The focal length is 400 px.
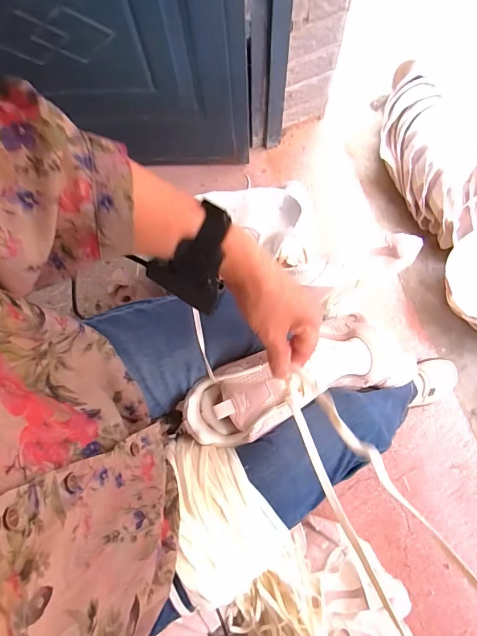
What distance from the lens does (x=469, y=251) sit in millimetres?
850

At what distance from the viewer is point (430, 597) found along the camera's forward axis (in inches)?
30.40

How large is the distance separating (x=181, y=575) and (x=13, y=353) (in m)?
0.263

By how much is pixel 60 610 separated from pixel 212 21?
0.780 m

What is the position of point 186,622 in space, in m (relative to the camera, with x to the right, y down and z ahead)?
(-0.092, 0.544, 0.683)

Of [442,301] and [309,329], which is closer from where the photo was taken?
[309,329]

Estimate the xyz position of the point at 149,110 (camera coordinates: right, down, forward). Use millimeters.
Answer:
(-179, -412, 836)

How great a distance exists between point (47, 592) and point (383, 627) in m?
0.649

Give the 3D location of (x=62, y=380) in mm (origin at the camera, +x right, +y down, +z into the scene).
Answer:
(-146, 53, 333)

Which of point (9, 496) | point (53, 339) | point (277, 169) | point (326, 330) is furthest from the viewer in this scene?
point (277, 169)

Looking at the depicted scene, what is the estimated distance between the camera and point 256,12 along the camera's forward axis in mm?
685

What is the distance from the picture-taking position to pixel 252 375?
1.440 feet

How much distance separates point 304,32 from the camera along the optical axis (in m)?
0.795

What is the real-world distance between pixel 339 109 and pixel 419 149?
321mm

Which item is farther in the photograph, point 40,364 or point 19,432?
point 40,364

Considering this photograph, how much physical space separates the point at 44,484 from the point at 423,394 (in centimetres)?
74.6

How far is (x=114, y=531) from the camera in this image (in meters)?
0.283

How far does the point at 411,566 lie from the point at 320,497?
54.1cm

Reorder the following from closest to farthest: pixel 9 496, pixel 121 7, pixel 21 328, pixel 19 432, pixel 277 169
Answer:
pixel 9 496, pixel 19 432, pixel 21 328, pixel 121 7, pixel 277 169

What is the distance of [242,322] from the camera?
445 millimetres

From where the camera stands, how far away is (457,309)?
0.810m

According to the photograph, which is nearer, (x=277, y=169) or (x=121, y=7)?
(x=121, y=7)

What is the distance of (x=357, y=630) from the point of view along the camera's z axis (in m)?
0.634
